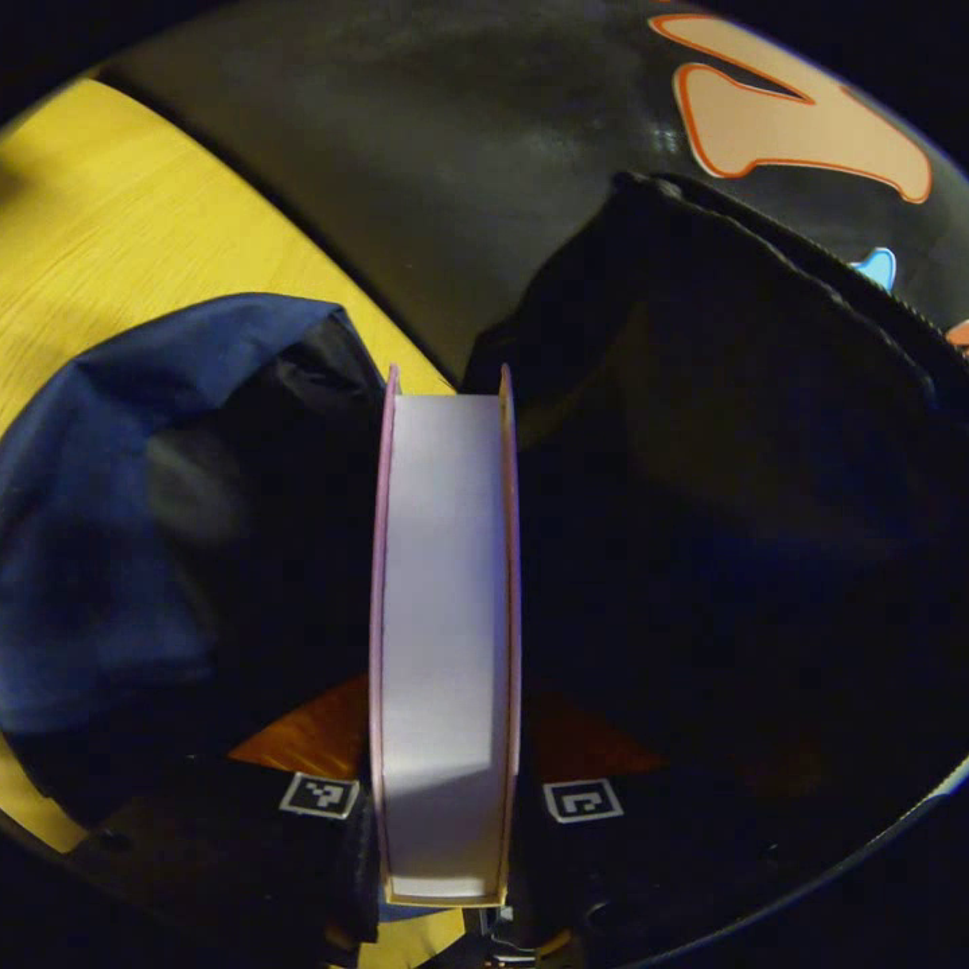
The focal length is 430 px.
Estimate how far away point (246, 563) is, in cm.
14.9
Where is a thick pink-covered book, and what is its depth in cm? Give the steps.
Position in the image: (443, 592)
Opposite edges: (370, 637), (520, 637)
Apparent span = 520 - 370 = 150 px
Physical span ≈ 3.7 cm
Distance = focal length × physical span / apparent span = 430 × 3.7 / 150 = 10.6 cm
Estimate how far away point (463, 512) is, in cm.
11.1
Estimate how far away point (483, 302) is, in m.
0.399
